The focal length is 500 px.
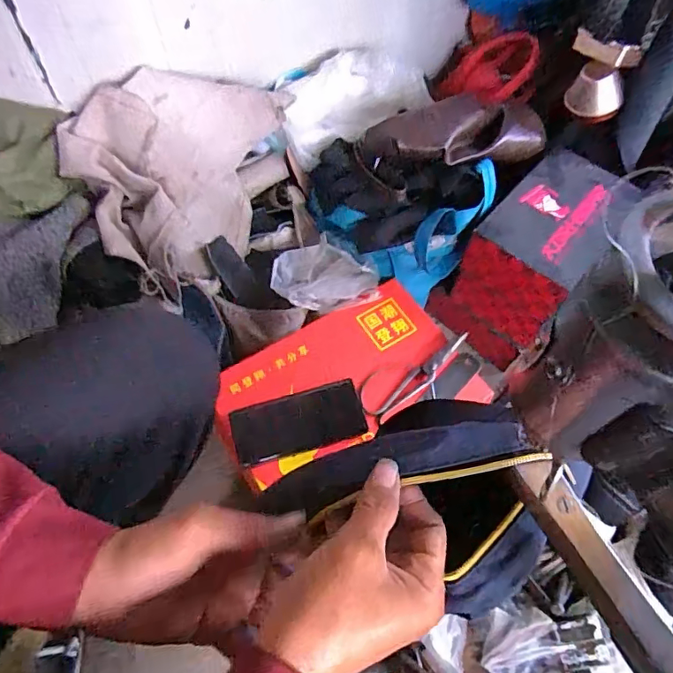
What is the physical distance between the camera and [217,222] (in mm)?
670

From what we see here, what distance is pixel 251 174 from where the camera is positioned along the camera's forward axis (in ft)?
2.316

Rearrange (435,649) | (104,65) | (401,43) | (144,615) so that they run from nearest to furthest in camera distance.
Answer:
(144,615)
(435,649)
(104,65)
(401,43)

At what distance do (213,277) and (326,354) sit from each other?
0.614 ft

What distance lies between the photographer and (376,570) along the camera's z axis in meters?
0.255

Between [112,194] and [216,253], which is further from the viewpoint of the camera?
[216,253]

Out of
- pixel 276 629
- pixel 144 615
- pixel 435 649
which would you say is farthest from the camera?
pixel 435 649

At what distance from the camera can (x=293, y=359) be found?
2.070ft

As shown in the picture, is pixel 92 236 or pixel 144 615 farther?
pixel 92 236

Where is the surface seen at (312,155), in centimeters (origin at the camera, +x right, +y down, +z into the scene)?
(-3.3, -24.6, 68.2)

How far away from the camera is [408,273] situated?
0.685 metres

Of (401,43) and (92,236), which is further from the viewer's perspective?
(401,43)

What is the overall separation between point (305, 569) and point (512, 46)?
0.788 m

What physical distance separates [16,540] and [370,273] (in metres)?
0.488

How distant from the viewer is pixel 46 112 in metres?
0.544

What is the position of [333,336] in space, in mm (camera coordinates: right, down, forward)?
(-4, -1, 646)

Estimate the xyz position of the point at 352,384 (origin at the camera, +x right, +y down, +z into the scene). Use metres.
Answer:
(0.020, 0.059, 0.614)

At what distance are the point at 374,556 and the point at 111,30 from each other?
584 millimetres

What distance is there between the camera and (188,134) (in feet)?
1.966

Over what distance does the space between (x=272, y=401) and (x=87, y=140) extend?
352 mm

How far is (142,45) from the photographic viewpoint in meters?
0.572

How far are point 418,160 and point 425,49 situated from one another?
362 millimetres

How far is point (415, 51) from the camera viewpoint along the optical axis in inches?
33.17
